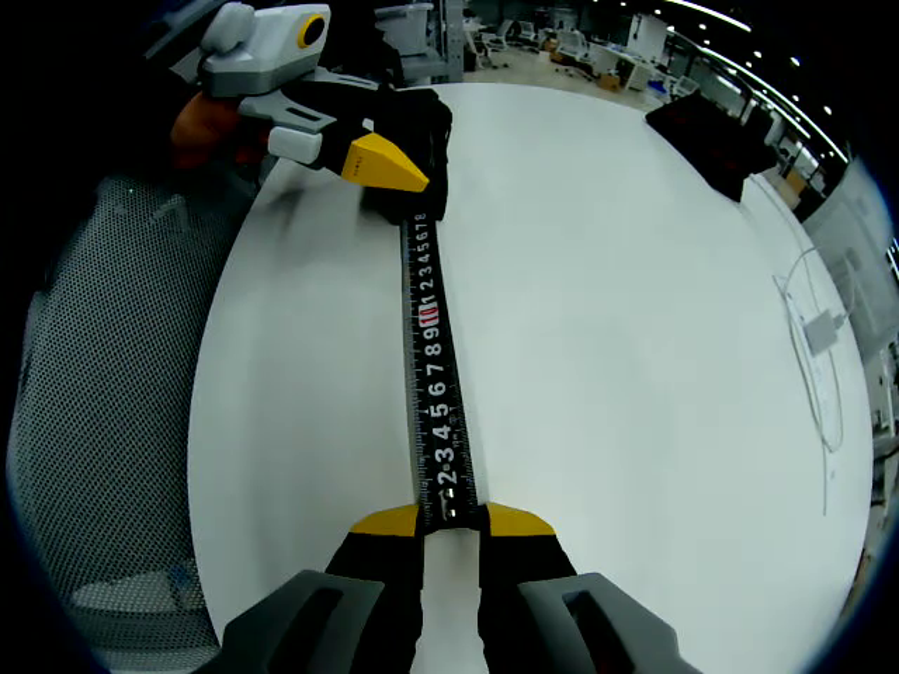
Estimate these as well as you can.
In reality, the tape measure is 24 mm wide.
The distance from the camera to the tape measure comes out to 118 mm.
